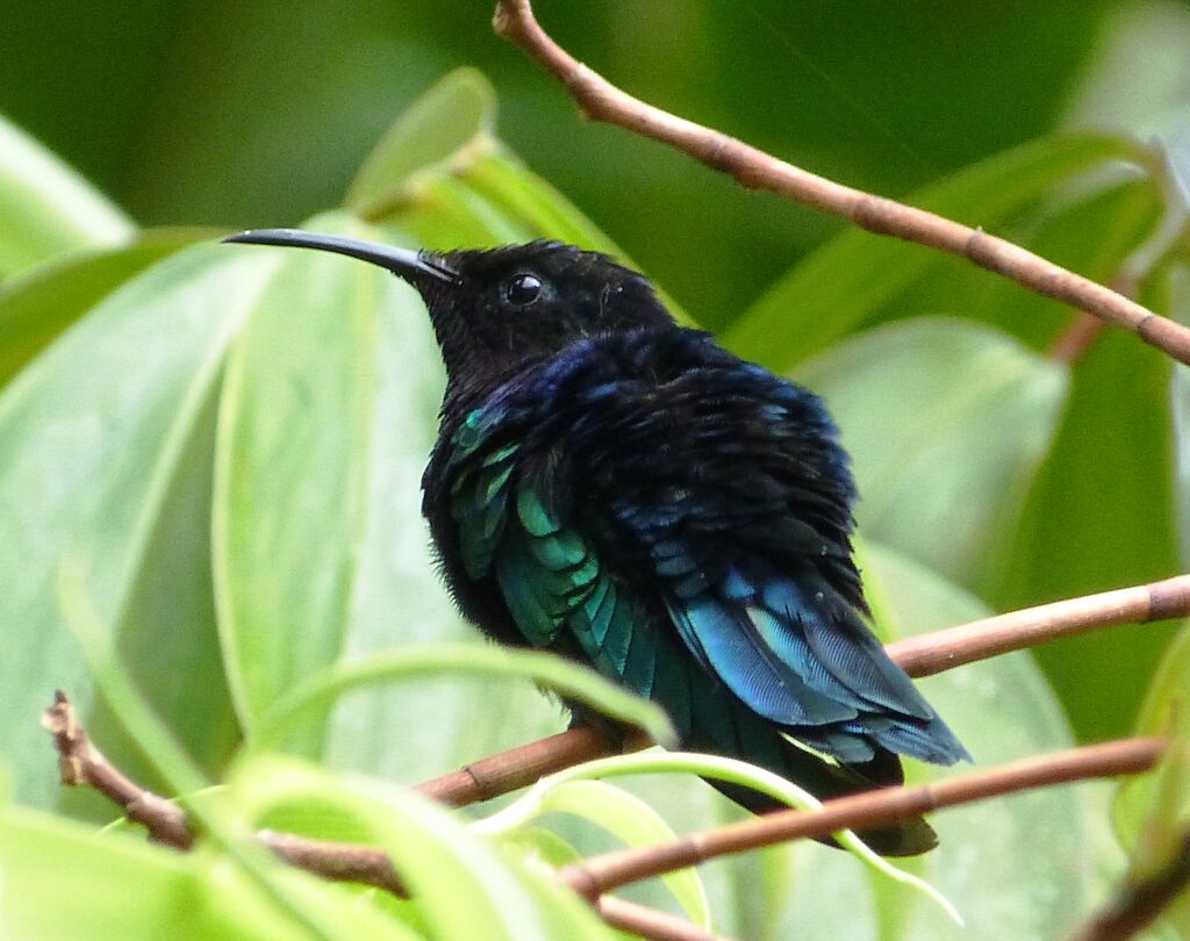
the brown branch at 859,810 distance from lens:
25 centimeters
